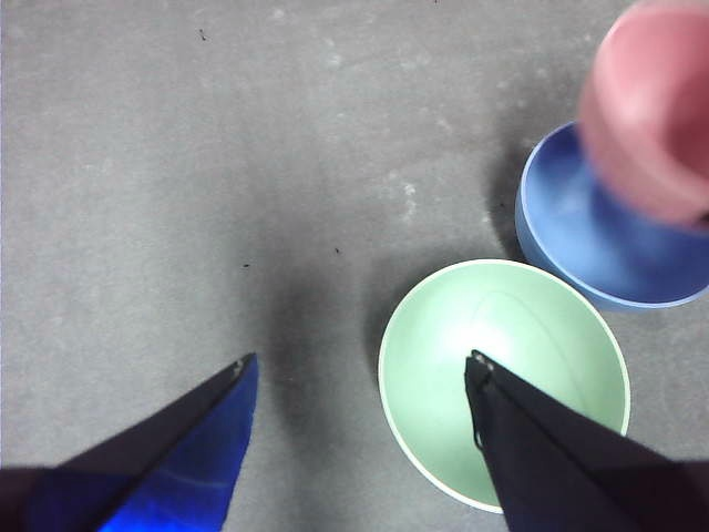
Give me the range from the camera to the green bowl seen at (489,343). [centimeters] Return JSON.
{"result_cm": 37.2}

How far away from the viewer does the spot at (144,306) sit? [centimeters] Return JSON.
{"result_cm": 39.4}

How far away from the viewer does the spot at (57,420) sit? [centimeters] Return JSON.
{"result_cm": 36.0}

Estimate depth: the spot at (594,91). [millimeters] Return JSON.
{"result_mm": 287}

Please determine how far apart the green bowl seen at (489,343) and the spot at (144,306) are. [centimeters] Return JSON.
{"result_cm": 26.6}

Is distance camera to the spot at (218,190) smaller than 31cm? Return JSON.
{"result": false}

